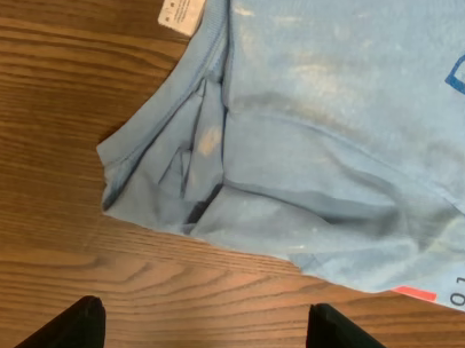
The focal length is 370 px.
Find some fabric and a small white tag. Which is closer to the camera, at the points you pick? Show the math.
Fabric: at (346, 144), depth: about 25.7 cm
Small white tag: at (180, 14), depth: about 22.8 cm
Compare the depths: 22.8 < 25.7
Closer: small white tag
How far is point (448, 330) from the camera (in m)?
0.314
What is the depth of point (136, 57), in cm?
23.7
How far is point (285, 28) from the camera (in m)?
0.231
